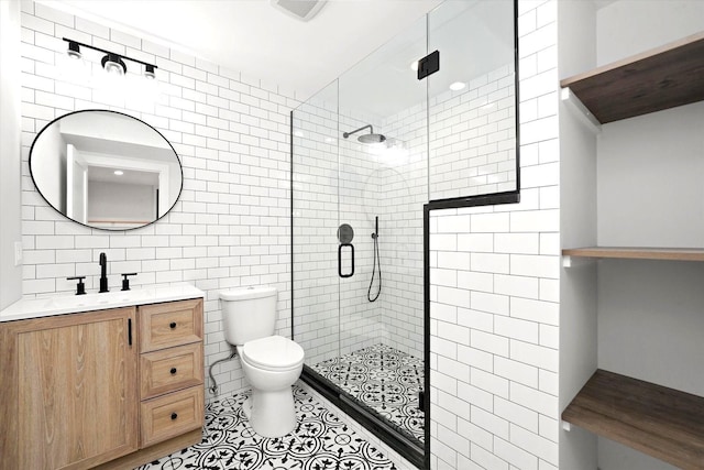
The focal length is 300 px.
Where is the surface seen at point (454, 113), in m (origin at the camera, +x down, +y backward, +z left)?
(-0.60, -1.50, -0.51)

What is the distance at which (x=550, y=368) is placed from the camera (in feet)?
3.70

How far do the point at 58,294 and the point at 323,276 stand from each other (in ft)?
5.55

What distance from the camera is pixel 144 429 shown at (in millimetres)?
1726

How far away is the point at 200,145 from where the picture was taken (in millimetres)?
2354

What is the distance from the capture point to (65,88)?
188cm

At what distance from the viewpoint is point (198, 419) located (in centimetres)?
190

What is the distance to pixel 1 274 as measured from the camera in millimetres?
1458

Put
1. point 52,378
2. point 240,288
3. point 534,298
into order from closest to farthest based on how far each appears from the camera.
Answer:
point 534,298 → point 52,378 → point 240,288

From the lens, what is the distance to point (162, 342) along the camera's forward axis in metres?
1.79

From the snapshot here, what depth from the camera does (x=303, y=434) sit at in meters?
2.02

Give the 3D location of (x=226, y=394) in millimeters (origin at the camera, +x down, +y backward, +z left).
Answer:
(1294, -2471, 1022)

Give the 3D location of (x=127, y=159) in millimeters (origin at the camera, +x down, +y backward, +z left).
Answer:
(-521, -2088, 1543)

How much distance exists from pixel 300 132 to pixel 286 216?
76 cm

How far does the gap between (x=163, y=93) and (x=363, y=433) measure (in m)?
2.72

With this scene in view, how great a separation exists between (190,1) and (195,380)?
2.27 meters

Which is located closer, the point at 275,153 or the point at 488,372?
the point at 488,372

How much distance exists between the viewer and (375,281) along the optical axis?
222 cm

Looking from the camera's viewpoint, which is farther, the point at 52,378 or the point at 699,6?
the point at 52,378

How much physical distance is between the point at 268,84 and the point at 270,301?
1.89 m

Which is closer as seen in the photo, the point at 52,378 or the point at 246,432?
the point at 52,378

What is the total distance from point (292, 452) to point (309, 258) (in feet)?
4.54

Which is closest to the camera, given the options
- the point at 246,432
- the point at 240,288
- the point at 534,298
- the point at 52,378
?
the point at 534,298
